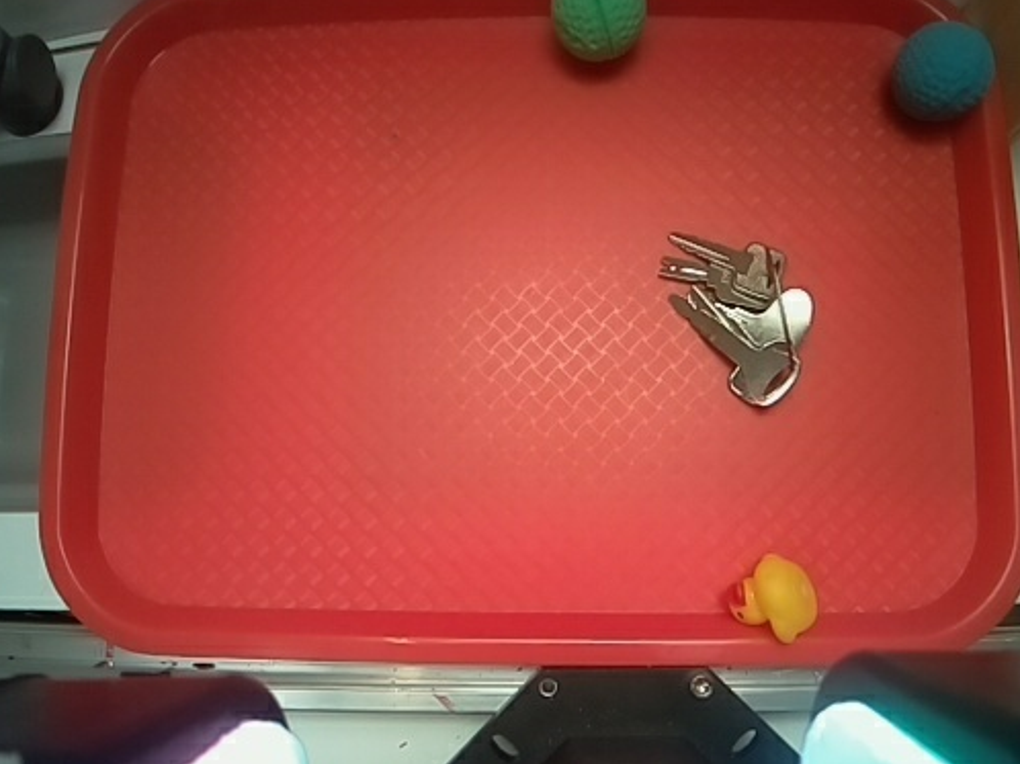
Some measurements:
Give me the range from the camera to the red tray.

26.9 cm

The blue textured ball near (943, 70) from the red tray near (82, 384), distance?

36.8 cm

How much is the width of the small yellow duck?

3.0 cm

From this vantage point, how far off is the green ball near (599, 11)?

26.1 cm

